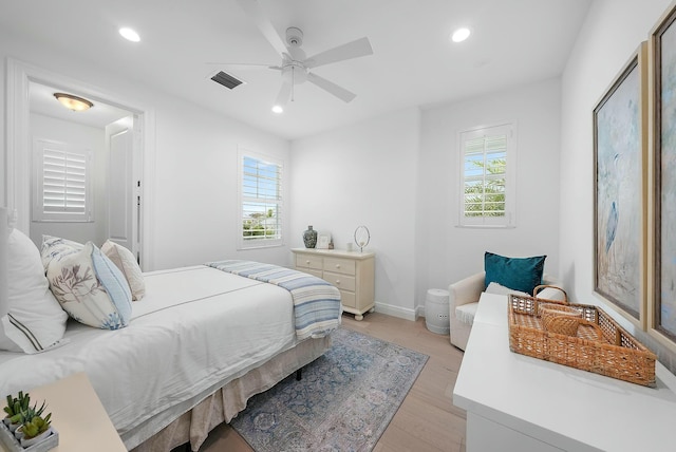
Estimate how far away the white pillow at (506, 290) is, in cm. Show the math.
Edge pixels: (485, 288), (530, 295)
True size ≈ 40.1 cm
Size in pixels = √((530 - 485)² + (295 - 288)²) = 46 px
Focal length ≈ 250 px
Depth = focal length · true size / size in pixels = 250 · 40.1 / 46 = 217.9 cm
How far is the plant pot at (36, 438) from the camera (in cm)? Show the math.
Edge pixels: (20, 442), (54, 433)
True size ≈ 7.5 cm
Size in pixels = √((54 - 20)² + (442 - 433)²) = 35 px
Depth = focal length · true size / size in pixels = 250 · 7.5 / 35 = 53.6 cm
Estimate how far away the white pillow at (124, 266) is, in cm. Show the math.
Edge pixels: (107, 239), (143, 297)
True size ≈ 42.4 cm
Size in pixels = √((143 - 107)² + (297 - 239)²) = 68 px
Depth = focal length · true size / size in pixels = 250 · 42.4 / 68 = 155.9 cm
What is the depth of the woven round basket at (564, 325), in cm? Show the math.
Edge pixels: (543, 321), (579, 327)
True size ≈ 14.7 cm
Size in pixels = √((579 - 543)² + (327 - 321)²) = 36 px
Depth = focal length · true size / size in pixels = 250 · 14.7 / 36 = 102.1 cm
